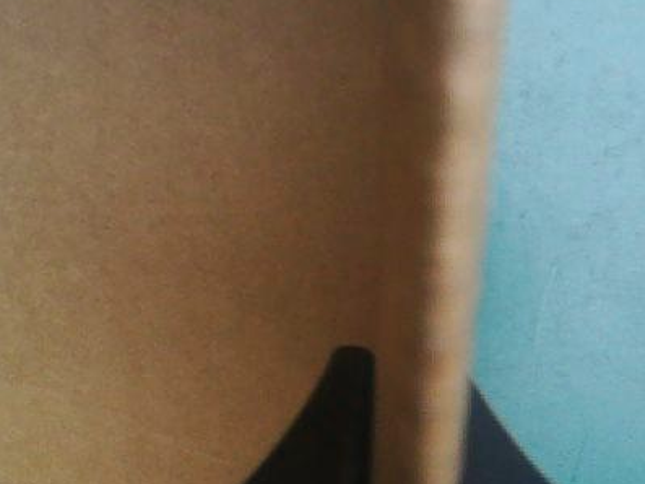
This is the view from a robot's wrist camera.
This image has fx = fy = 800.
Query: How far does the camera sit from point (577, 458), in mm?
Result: It's 243 mm away.
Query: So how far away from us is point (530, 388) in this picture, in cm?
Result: Looks like 24.2 cm.
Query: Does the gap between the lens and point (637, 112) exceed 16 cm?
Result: yes
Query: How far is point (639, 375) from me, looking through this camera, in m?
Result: The depth is 0.239 m.
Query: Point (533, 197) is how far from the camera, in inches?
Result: Point (533, 197) sits about 9.3 in away.
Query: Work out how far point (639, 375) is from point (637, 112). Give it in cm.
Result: About 7.9 cm apart.
